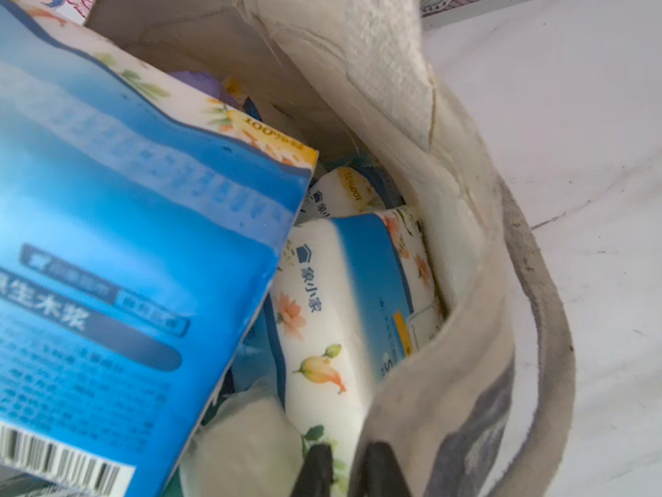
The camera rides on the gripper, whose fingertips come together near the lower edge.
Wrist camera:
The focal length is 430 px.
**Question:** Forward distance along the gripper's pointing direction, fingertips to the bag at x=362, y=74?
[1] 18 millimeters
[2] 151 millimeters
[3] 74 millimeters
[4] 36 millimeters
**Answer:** 3

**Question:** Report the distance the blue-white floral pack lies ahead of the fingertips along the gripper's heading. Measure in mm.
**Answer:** 15 millimeters

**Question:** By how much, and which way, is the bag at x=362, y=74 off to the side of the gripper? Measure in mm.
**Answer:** right: 4 millimeters

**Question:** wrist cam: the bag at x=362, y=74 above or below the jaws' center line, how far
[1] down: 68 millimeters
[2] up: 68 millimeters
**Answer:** 2

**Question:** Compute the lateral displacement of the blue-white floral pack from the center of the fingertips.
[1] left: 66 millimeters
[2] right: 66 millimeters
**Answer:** 1

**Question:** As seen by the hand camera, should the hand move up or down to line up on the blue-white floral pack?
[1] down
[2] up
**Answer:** 2

